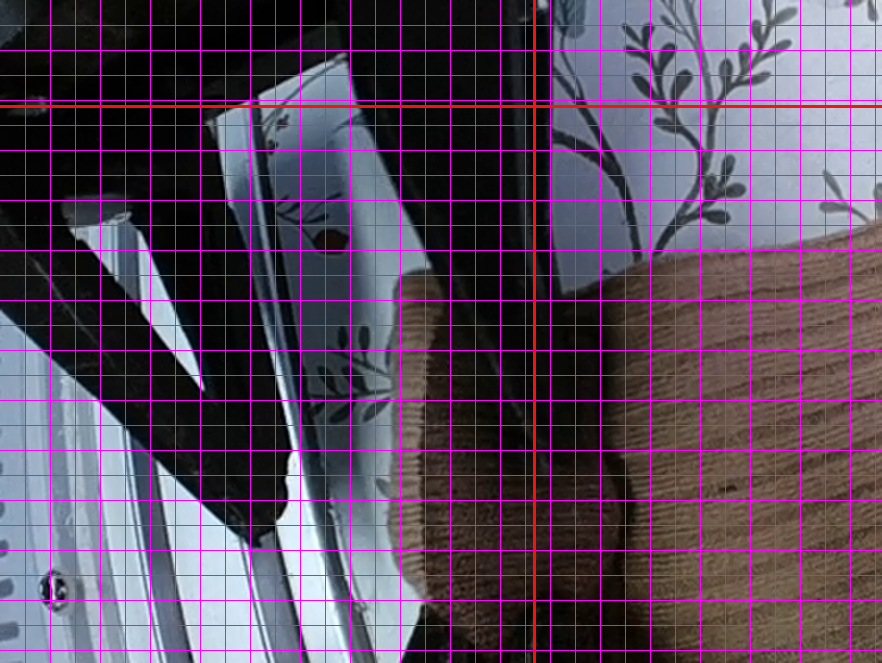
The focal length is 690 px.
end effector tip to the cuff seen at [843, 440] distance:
0.058 m.
